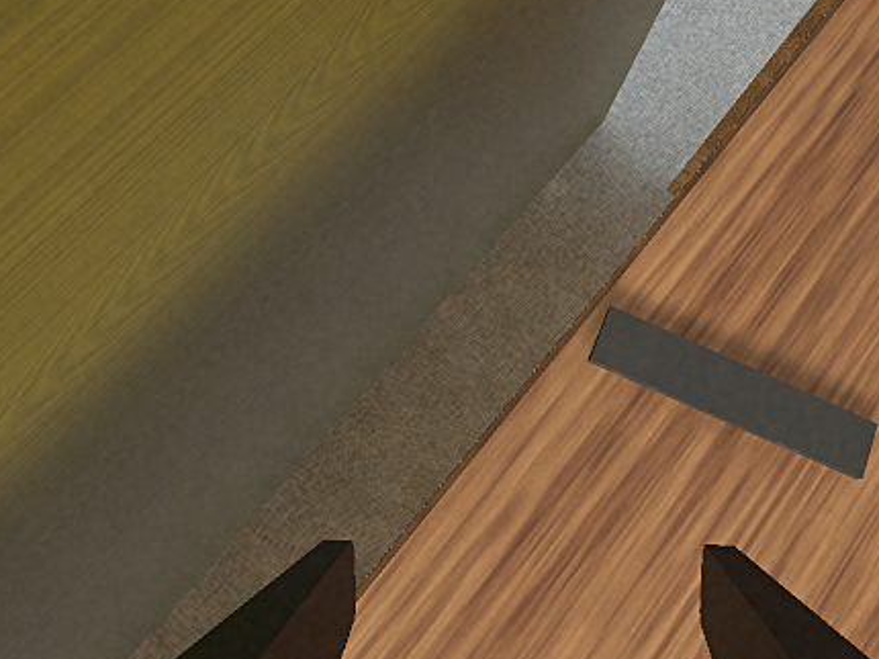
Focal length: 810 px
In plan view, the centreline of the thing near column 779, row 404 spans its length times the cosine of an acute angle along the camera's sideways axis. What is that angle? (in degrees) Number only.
24
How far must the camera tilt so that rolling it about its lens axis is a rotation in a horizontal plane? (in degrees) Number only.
15
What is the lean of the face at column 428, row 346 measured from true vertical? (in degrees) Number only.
90
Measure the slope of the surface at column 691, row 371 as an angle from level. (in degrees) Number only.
0
